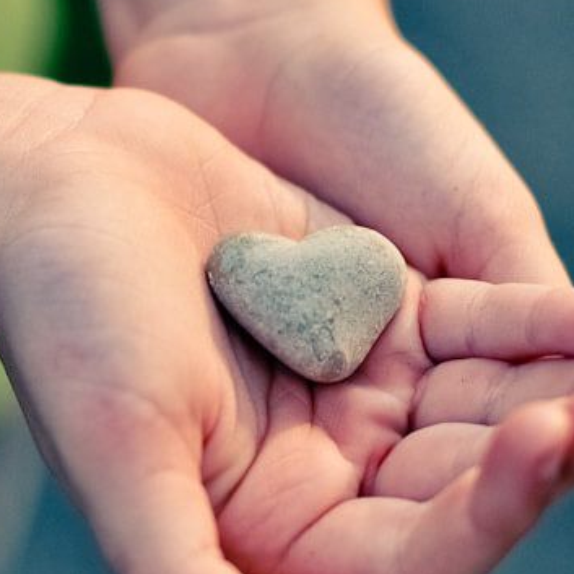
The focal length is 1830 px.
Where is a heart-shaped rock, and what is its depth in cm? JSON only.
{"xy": [311, 295], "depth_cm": 33.6}
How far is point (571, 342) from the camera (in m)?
0.311
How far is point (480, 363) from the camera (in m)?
0.329
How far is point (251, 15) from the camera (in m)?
0.388
